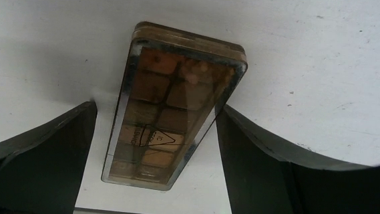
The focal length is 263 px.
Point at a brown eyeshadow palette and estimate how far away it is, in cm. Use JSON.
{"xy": [173, 105], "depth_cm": 13.4}
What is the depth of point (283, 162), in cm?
6.8
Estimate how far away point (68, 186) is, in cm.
11.0
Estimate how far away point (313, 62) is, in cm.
12.4
